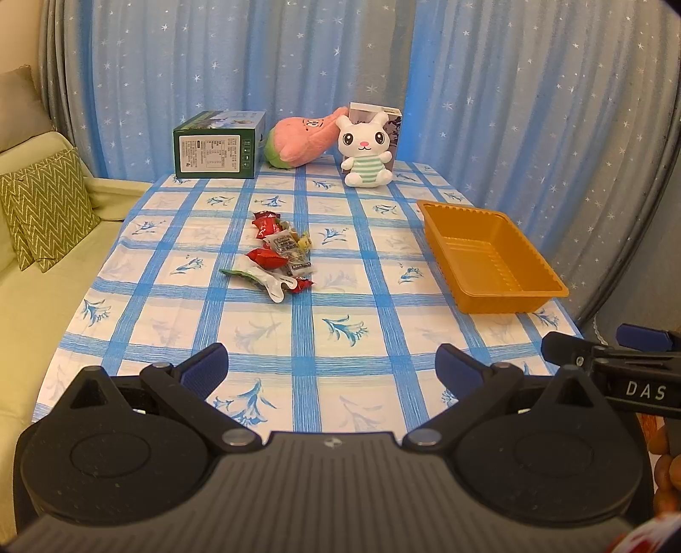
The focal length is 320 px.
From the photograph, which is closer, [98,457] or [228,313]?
[98,457]

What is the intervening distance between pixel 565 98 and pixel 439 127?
51.4cm

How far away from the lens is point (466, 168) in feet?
3.288

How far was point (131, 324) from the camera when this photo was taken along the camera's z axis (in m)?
0.360

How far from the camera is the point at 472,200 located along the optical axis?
1.052 meters

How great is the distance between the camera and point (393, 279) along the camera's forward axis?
1.660ft

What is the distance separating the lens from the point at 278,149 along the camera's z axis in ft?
2.514

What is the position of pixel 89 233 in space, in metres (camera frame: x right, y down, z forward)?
(-1.009, -0.149, 1.037)

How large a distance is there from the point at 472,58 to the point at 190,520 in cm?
111.3

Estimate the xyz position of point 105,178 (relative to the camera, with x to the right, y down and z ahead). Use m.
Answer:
(-1.101, -0.442, 1.213)

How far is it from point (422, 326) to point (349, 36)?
891mm

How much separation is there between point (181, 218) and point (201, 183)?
0.571 feet

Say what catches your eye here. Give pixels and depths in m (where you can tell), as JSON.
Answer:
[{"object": "empty orange plastic tray", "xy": [489, 255], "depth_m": 0.599}, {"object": "pink plush", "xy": [302, 140], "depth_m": 0.764}, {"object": "zigzag cushion", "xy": [47, 208]}, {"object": "green box", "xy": [214, 147], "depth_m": 0.684}, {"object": "white rabbit plush", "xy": [366, 148], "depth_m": 0.714}]

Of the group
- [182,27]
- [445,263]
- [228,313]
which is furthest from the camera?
[182,27]

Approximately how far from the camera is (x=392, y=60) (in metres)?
0.799

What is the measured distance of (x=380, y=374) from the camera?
0.359 meters

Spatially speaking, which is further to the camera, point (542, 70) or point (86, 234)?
point (86, 234)

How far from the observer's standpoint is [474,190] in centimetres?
103.5
